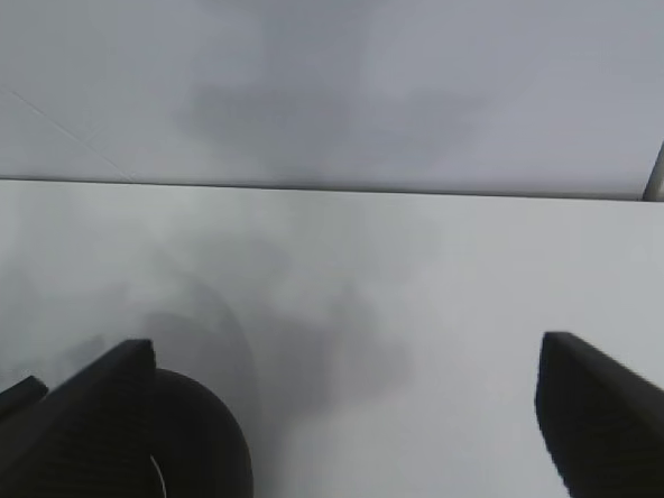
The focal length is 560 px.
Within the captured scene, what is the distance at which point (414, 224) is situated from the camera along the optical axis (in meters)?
0.40

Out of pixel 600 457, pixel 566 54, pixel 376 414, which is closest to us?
pixel 600 457

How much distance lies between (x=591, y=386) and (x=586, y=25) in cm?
23.5

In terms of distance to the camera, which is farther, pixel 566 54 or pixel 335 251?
pixel 335 251

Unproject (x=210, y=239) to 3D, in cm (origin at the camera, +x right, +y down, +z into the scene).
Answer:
(-9.3, -0.7, 43.1)

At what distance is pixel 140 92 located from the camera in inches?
14.63

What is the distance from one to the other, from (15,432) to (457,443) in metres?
0.30

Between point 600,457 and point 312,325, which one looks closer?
point 600,457

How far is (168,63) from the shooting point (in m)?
0.34

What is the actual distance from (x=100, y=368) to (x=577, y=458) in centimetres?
8.6

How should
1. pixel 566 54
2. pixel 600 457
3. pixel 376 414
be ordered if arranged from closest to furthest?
pixel 600 457, pixel 566 54, pixel 376 414

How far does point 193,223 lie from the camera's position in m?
0.44

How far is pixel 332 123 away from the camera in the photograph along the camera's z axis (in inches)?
14.78

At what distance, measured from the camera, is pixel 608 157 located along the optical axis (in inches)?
14.54

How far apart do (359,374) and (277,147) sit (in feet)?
0.56

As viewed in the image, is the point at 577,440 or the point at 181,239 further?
the point at 181,239

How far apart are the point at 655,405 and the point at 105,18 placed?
1.064 feet

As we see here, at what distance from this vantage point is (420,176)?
0.42 meters

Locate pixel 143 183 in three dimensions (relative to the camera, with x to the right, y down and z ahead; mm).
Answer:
(-164, -57, 486)

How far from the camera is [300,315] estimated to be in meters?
0.39

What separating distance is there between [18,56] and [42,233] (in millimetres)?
165

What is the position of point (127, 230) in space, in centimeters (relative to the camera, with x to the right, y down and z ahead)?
(-16.4, -1.5, 45.2)

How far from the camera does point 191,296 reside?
16.44 inches
